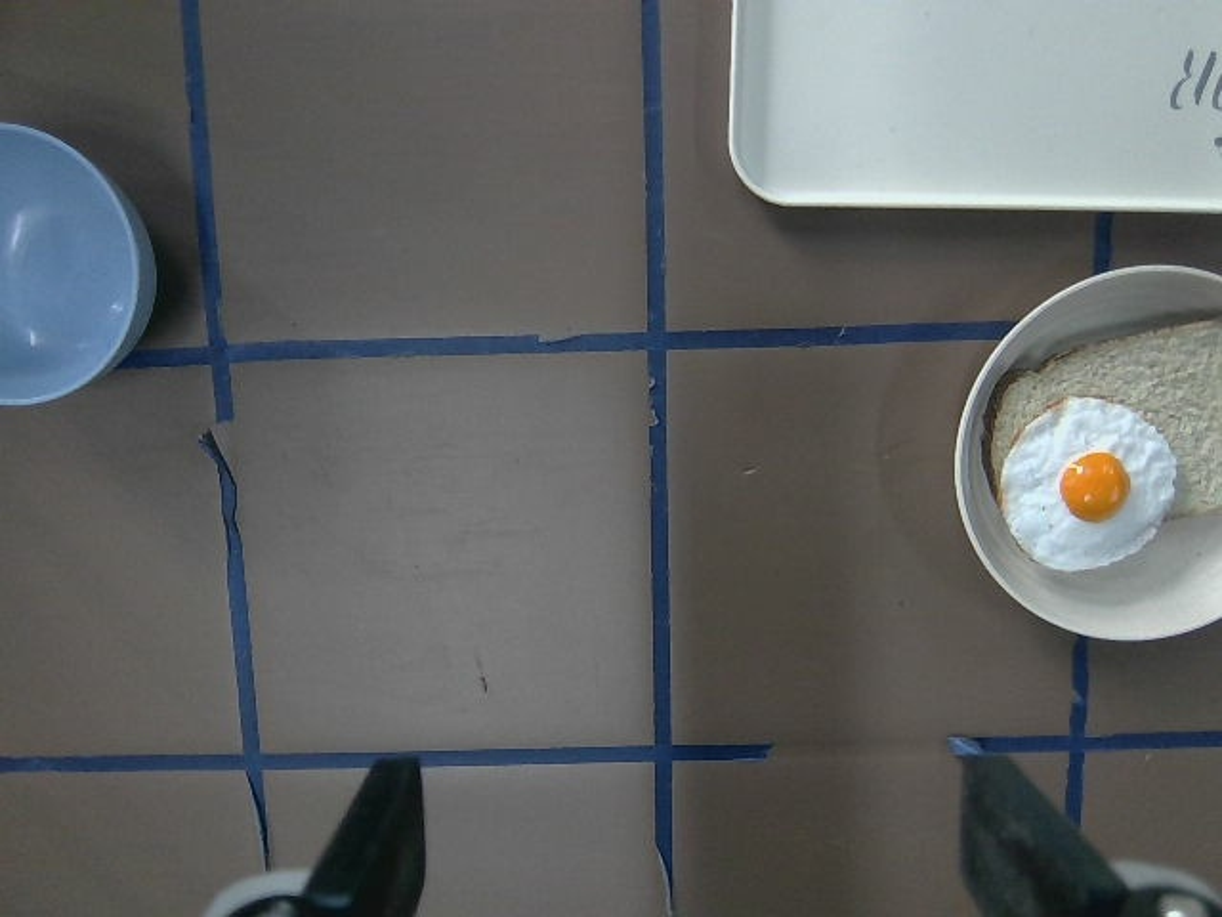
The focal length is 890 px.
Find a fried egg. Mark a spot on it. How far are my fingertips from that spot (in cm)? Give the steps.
Where the fingertips would meet: pixel (685, 779), depth ≈ 16.0 cm
Fried egg: pixel (1089, 472), depth ≈ 45.8 cm
Forward = object depth − fingertip depth = 45.8 − 16.0 = 29.8 cm
Right of the fingertips ≈ 23.2 cm
Down from the fingertips ≈ -5.2 cm
Straight-line distance = √(forward² + right² + down²) = √(29.8² + 23.2² + (-5.2)²) = 38.1 cm
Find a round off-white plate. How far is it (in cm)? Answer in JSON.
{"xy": [1165, 591], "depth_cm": 48.9}
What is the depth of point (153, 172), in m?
0.47
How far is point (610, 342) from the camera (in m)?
0.48
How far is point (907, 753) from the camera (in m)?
0.52
